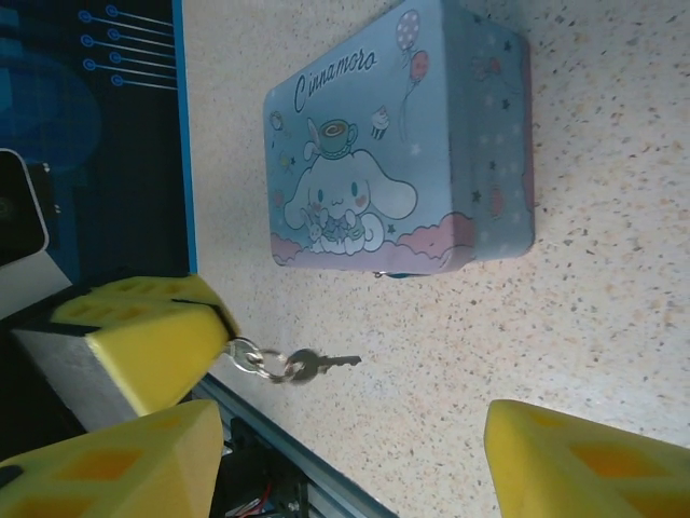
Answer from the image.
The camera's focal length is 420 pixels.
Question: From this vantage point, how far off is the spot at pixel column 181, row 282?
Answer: Approximately 16 cm.

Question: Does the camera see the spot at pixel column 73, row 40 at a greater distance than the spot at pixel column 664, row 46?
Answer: Yes.

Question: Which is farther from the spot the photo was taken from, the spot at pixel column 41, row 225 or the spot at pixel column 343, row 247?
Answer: The spot at pixel column 343, row 247.

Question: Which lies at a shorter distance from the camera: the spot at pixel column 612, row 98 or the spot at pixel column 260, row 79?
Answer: The spot at pixel column 612, row 98.

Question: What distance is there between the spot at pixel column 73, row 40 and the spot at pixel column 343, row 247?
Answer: Approximately 68 cm.

